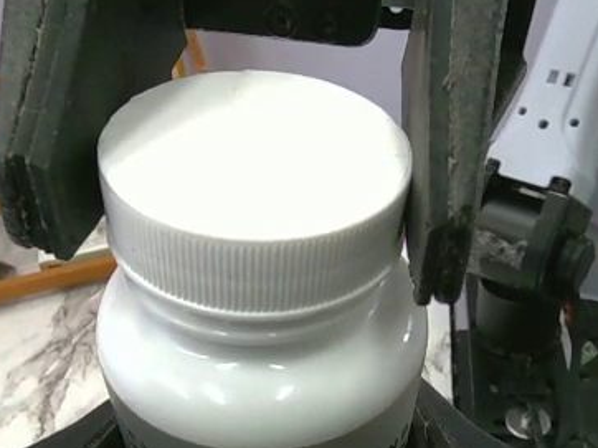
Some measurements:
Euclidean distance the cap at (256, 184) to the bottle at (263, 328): 0.017 meters
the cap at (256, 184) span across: 0.034 meters
